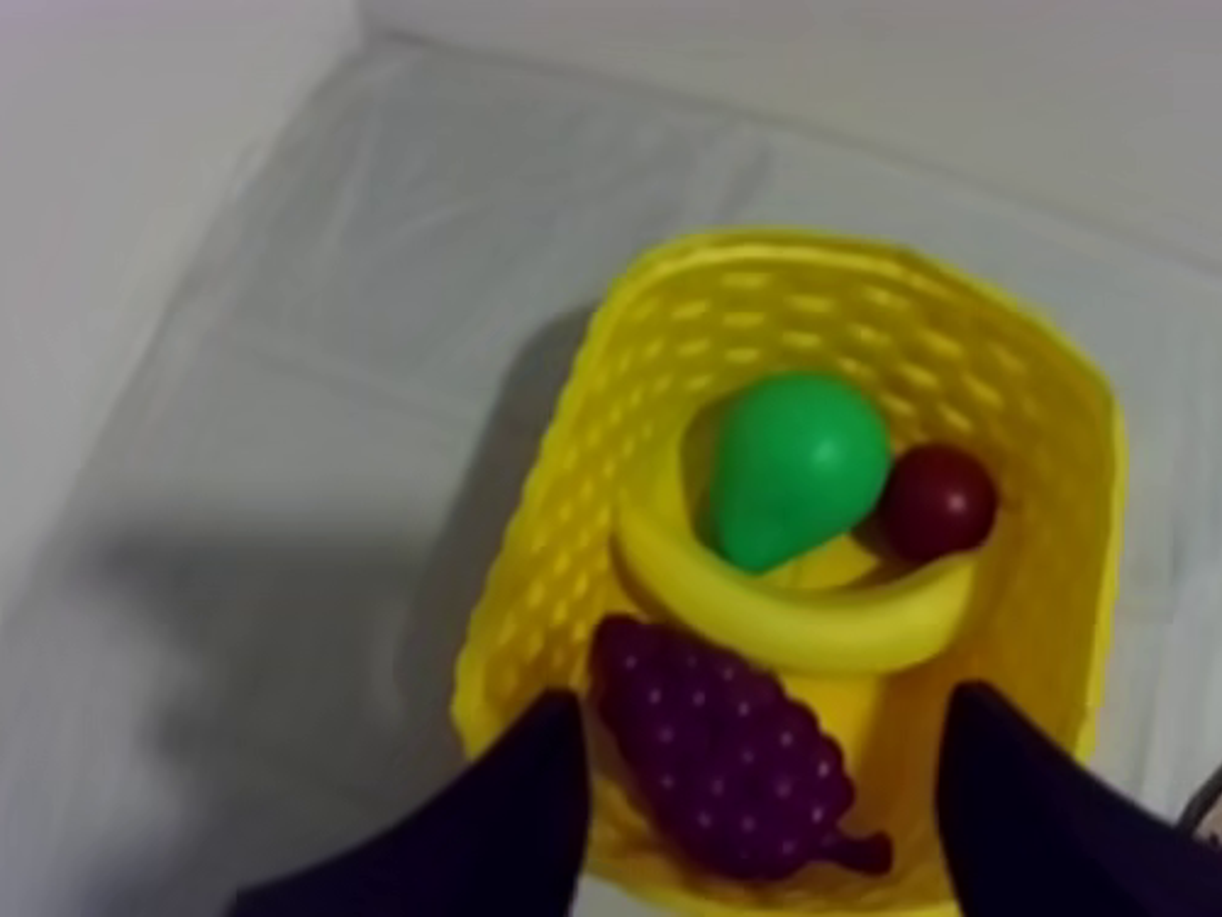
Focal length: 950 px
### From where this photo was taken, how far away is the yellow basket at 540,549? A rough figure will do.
30 centimetres or so.

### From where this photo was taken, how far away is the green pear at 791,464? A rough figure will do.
37 centimetres or so.

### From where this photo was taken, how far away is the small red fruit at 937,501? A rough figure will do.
38 centimetres or so.

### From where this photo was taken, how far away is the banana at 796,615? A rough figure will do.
36 centimetres or so.

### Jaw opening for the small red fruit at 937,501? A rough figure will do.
Roughly 5 centimetres.

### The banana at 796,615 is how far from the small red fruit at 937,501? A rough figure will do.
About 7 centimetres, straight-line.

